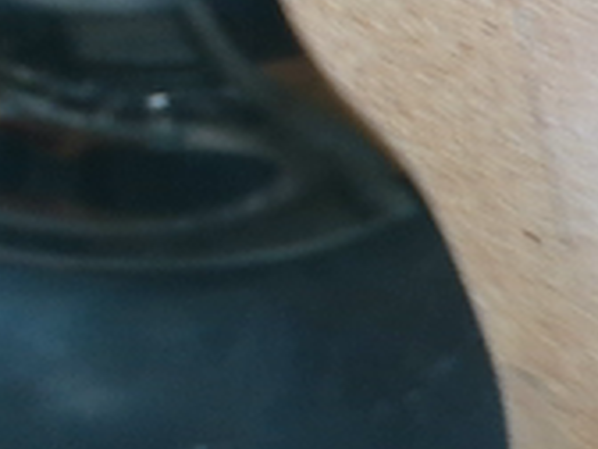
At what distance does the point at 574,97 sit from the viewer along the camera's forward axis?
0.968 ft

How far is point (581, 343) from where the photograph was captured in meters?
0.29

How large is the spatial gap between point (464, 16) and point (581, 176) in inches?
2.17

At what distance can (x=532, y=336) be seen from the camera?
29.2 centimetres

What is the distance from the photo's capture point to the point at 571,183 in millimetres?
294

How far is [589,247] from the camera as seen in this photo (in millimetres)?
292

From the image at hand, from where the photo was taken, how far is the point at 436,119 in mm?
300

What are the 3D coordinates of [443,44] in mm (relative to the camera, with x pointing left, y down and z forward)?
(-40, -50, 301)

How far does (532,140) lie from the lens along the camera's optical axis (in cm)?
29.6

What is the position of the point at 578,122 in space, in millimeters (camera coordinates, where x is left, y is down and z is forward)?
(-77, -28, 294)

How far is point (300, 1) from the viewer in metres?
0.31

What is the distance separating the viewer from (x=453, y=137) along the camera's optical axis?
29.9 cm

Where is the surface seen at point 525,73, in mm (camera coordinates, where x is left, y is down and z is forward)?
(-63, -42, 297)
